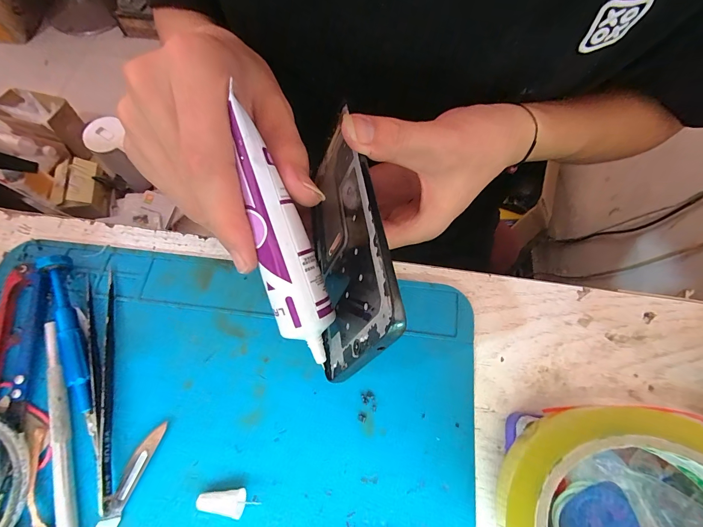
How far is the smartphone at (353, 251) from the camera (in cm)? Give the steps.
Opposite edges: (339, 121), (362, 367)
Physical span across the line of sight ~ 13.5 cm
Span in the image = sqrt((362 - 339)**2 + (367 - 121)**2) = 247 px
Focal length ~ 320 px
Depth = focal length * physical span / span in the image = 320 * 13.5 / 247 = 17.5 cm
